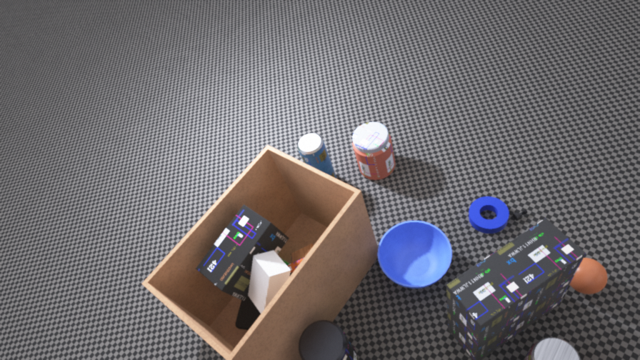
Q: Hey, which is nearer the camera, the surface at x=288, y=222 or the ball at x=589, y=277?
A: ball at x=589, y=277
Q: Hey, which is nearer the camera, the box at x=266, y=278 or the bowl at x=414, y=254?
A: box
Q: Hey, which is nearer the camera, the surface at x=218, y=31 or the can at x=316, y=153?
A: can at x=316, y=153
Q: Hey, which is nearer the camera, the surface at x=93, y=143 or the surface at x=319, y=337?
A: surface at x=319, y=337
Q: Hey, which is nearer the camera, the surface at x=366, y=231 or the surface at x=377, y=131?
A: surface at x=366, y=231
